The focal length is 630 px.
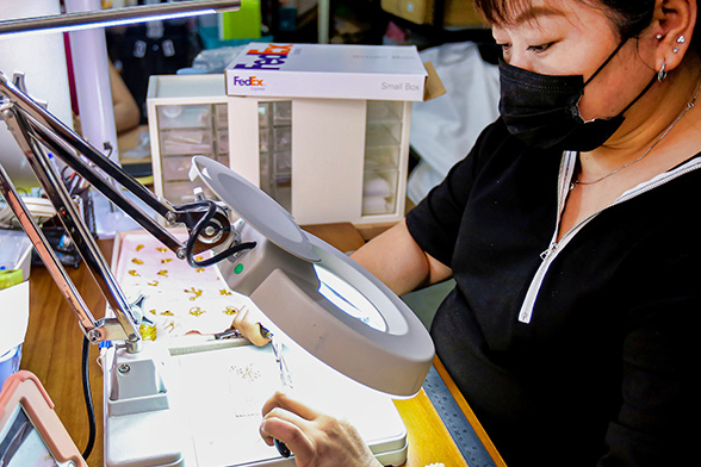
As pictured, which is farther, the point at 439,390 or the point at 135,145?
the point at 135,145

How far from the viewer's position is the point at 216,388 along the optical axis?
83 cm

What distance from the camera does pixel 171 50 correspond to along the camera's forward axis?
9.39 feet

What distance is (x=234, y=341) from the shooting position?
3.01 feet

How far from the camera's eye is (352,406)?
2.72 ft

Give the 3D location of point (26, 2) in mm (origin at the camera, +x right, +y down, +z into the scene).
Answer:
(-610, -435, 1151)

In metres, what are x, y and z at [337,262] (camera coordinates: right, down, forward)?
(-0.01, 0.03, 0.59)

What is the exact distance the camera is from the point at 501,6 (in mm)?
833

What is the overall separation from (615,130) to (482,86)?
4.74ft

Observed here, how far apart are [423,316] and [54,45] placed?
3.25 feet

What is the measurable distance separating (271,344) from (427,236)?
1.42 ft

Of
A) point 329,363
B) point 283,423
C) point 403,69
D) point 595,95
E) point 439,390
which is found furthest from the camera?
point 403,69

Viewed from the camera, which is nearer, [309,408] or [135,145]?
[309,408]

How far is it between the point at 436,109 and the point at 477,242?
4.24ft

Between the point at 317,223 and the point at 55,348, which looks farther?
the point at 317,223

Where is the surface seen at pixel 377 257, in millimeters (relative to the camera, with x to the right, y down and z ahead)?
(51, 48, 1247)

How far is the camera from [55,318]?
3.48ft

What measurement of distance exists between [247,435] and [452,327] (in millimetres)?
448

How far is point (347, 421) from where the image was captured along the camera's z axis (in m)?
0.76

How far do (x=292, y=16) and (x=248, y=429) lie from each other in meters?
4.13

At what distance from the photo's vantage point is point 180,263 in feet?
4.02

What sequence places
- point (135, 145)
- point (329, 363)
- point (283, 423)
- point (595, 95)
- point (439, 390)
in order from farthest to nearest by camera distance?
point (135, 145) → point (439, 390) → point (595, 95) → point (283, 423) → point (329, 363)

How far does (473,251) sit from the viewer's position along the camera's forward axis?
1.05 meters
